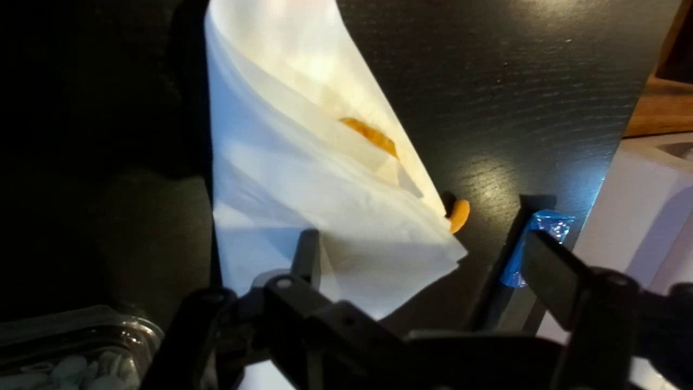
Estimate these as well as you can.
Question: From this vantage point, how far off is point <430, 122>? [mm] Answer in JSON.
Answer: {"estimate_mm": 204}

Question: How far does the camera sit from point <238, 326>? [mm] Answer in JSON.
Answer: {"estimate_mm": 110}

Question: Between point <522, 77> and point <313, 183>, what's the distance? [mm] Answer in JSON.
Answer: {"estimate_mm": 145}

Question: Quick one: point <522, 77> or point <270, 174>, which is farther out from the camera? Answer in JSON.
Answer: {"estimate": "point <522, 77>"}

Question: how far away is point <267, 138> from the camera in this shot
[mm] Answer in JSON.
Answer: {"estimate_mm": 149}

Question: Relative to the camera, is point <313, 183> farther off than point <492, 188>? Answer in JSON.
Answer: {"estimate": false}

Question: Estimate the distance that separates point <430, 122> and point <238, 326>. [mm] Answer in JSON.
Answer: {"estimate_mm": 140}

